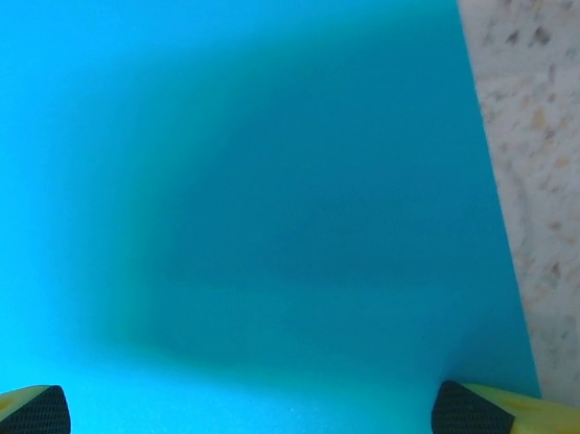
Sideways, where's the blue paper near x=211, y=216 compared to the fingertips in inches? 0.4 left
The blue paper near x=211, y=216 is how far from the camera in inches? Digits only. 4.1
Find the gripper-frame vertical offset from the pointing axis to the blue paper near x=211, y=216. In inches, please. 1.4 up
